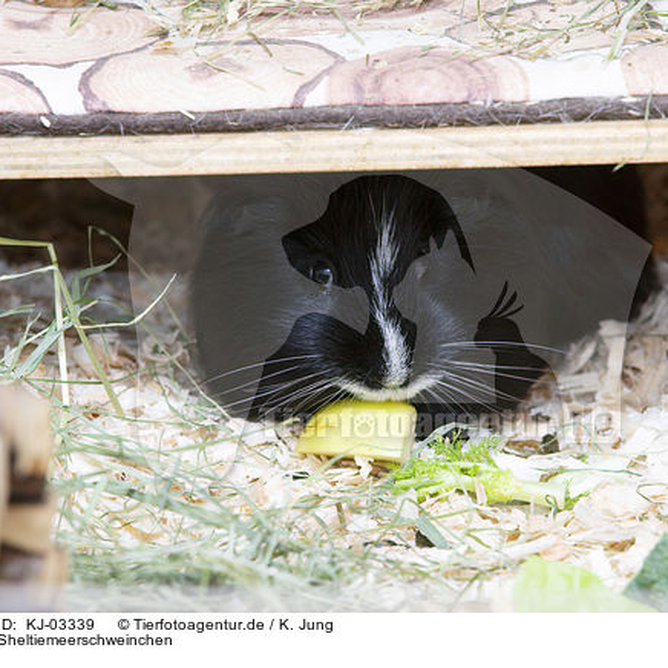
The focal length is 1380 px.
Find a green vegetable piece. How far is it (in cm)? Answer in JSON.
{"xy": [472, 475], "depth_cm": 43.7}
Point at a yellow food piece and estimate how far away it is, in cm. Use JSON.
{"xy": [360, 431], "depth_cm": 45.3}
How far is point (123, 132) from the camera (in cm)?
40.1
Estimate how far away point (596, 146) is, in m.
0.40
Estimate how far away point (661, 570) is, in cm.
34.8
